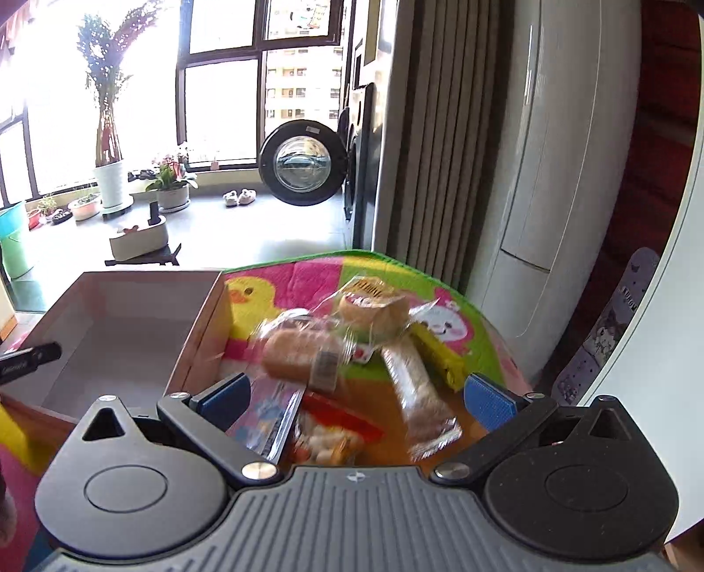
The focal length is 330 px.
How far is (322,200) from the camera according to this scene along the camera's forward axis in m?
1.83

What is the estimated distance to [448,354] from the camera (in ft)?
0.96

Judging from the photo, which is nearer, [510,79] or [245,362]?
[245,362]

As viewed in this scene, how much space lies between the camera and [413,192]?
0.84 m

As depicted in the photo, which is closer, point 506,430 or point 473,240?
point 506,430

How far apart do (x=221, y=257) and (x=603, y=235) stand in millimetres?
1644

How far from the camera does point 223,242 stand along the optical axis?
68.40 inches

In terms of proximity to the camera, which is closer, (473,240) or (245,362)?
(245,362)

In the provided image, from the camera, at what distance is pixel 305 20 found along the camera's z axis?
180.9cm

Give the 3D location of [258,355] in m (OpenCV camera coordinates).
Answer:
(-0.096, 0.058, 0.308)

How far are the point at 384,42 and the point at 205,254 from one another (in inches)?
52.94

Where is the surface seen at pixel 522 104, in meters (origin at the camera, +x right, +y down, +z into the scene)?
(0.389, -0.451, 0.598)

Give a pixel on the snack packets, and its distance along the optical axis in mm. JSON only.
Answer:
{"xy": [335, 352], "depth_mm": 271}

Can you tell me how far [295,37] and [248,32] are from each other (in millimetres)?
393

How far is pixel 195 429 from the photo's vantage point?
68 millimetres

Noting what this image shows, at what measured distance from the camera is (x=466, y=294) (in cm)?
97.0

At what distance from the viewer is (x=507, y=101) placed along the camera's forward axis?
2.174 ft

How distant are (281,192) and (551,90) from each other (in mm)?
1539
